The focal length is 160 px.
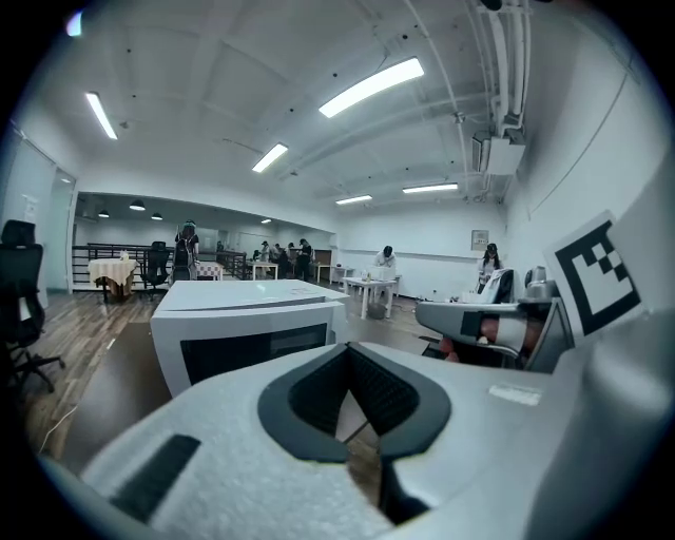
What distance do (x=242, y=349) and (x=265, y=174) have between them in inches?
201.98

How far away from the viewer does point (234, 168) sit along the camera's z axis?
130.82 inches

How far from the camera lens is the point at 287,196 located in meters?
4.65

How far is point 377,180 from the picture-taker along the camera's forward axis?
161.32 inches

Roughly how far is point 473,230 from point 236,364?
5236mm

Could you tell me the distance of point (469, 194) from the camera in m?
3.36

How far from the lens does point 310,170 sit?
396.4 centimetres

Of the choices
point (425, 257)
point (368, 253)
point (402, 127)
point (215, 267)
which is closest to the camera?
point (402, 127)

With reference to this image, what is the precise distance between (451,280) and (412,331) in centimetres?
255.9

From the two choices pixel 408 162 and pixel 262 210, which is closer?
pixel 408 162

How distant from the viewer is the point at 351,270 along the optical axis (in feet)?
19.37

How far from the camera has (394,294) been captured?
5031 mm

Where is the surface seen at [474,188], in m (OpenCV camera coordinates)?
(3.374, -2.031, 3.056)

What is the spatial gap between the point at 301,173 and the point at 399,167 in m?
2.66

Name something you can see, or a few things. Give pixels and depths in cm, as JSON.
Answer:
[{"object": "microwave", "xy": [248, 332], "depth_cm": 24.1}]

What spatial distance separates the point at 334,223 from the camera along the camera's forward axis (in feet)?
20.32

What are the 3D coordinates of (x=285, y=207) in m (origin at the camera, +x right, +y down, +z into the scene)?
(-1.731, -1.942, 4.695)

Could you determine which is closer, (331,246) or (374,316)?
(374,316)
